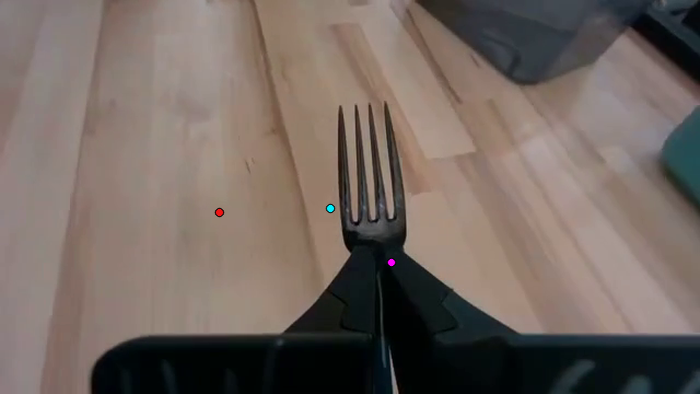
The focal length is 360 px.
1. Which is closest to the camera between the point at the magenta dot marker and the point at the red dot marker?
The point at the magenta dot marker.
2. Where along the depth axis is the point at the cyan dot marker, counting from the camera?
8.9 inches.
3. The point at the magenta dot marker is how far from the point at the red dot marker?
6.1 inches.
